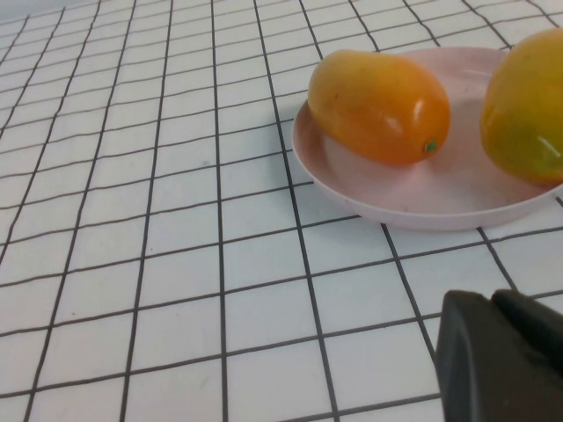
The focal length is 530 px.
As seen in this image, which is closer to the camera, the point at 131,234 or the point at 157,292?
the point at 157,292

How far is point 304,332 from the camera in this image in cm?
25.5

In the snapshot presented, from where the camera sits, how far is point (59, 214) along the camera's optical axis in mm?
360

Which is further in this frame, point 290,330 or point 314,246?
point 314,246

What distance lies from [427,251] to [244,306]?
0.100 meters

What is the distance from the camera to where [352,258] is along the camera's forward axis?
0.284 meters

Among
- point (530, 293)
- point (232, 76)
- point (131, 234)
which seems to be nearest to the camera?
point (530, 293)

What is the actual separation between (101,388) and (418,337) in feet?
0.493

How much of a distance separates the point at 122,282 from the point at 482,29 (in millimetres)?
352

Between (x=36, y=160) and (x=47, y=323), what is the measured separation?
175 millimetres

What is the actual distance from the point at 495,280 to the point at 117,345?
0.622 ft

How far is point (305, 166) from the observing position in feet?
1.044

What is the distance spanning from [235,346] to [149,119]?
24.1cm

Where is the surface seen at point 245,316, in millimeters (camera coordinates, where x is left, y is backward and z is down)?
(16, -268, 50)

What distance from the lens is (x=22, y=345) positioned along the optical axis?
0.927ft

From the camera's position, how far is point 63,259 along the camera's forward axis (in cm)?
32.6

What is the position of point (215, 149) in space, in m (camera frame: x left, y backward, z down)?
(0.045, -0.383, -0.050)

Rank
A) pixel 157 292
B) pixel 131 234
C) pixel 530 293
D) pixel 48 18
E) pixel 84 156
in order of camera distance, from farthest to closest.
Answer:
pixel 48 18 > pixel 84 156 > pixel 131 234 > pixel 157 292 > pixel 530 293

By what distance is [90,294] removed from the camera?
0.987 ft

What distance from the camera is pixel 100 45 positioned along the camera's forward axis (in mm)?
566

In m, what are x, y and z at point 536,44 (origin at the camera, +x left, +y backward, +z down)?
(-0.140, -0.290, -0.094)

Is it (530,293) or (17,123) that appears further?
(17,123)

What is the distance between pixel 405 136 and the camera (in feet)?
0.950
